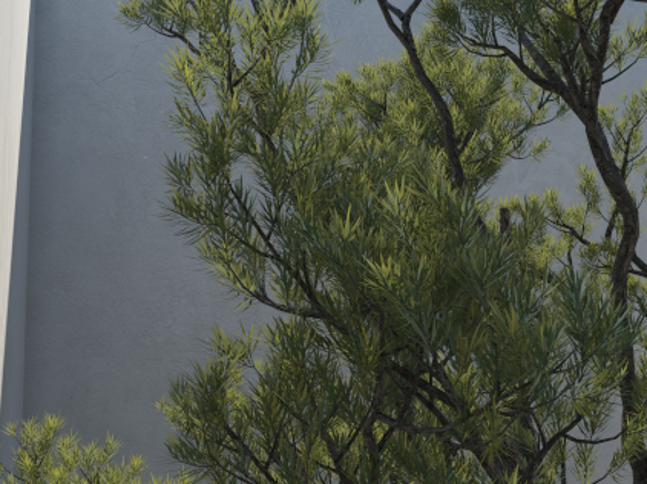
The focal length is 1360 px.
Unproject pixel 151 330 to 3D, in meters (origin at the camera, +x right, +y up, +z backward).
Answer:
(-0.61, -0.32, -4.85)

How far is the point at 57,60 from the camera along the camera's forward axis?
191 inches

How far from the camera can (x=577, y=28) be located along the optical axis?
157 cm

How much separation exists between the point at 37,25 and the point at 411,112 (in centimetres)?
275

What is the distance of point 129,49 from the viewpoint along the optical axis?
4.89 metres

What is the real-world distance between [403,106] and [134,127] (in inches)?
104

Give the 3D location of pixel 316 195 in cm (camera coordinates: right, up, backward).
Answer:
(-1, 4, -105)

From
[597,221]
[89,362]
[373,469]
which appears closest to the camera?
[373,469]

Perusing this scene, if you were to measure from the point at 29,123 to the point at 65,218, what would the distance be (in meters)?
0.45

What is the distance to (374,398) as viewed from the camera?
1.09m

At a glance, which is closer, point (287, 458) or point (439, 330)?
point (439, 330)

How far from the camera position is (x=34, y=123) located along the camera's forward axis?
4810 mm

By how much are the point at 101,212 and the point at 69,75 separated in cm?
48

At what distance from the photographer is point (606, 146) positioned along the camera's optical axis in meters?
1.60

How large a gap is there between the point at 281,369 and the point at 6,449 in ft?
7.35

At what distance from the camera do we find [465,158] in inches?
83.1

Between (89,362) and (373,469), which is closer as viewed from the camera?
(373,469)

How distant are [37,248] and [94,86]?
1.98ft

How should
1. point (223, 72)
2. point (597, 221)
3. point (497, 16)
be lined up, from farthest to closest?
point (597, 221), point (497, 16), point (223, 72)

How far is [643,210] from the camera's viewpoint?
523 centimetres

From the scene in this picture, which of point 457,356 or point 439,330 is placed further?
point 439,330

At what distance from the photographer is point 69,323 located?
4796 mm

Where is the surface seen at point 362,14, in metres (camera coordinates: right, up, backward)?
(0.14, 0.82, -5.06)
